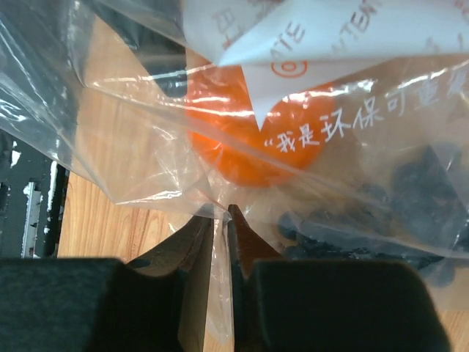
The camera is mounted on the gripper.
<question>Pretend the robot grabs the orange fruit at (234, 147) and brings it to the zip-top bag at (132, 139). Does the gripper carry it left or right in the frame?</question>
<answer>left</answer>
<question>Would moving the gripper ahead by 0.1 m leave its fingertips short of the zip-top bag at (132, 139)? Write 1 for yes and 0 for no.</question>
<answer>0</answer>
